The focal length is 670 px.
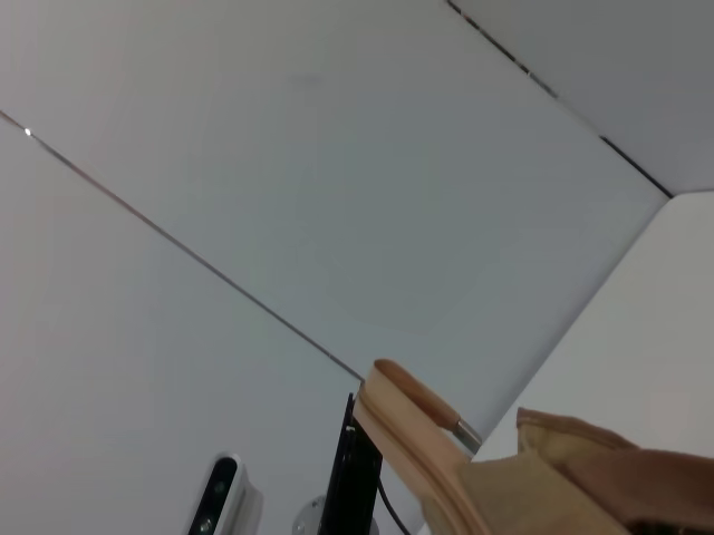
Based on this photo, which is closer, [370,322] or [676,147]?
[676,147]

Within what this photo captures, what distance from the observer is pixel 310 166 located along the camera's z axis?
78.9 cm

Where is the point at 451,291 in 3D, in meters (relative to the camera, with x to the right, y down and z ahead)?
(0.105, 0.027, 0.822)

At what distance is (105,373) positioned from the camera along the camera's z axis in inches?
30.99

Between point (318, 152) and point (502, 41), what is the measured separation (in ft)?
0.808

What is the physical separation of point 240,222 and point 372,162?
0.170 meters

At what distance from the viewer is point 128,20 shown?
2.470 feet

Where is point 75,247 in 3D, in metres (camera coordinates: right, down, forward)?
(-0.328, -0.024, 0.772)

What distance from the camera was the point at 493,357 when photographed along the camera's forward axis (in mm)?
836

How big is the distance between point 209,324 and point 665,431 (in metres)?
0.496

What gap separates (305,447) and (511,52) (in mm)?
528

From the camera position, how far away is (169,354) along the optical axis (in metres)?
0.794

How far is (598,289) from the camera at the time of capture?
0.832 meters

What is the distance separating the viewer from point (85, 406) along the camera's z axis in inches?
30.99

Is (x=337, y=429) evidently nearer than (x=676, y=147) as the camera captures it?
No

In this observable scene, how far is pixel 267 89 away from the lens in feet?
2.540

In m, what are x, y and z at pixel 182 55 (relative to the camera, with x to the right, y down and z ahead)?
(-0.204, -0.240, 0.762)

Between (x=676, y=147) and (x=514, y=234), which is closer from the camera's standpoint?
(x=676, y=147)

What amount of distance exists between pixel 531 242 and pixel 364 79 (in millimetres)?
279

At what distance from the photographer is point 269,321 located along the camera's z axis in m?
0.805

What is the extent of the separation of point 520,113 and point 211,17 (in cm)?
37.1
